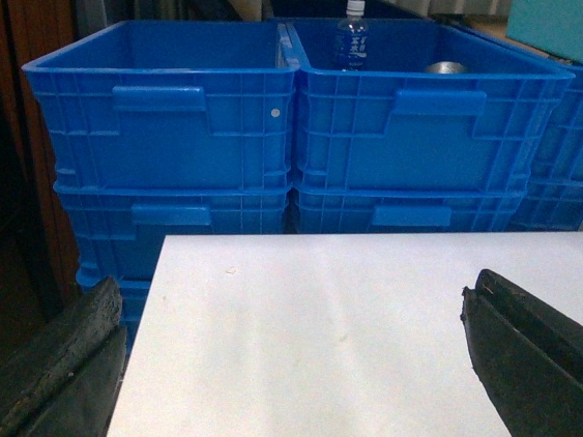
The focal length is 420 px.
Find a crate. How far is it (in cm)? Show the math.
Position in the image: (179, 100)
Opposite edges: (40, 103), (291, 106)
Apparent span = √((291 - 40)² + (106 - 103)²) = 251 px
Physical span ≈ 28.8 cm
Depth = focal length · physical span / apparent span = 420 · 28.8 / 251 = 48.2 cm
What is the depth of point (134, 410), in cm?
34.0
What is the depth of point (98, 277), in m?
0.610
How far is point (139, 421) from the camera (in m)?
0.332
